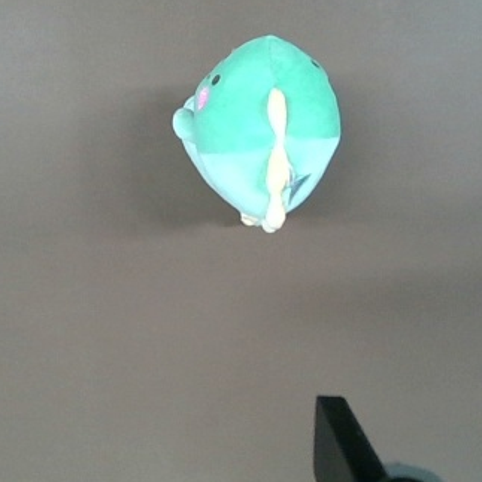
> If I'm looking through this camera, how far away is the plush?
about 37.5 centimetres
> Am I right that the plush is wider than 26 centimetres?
no
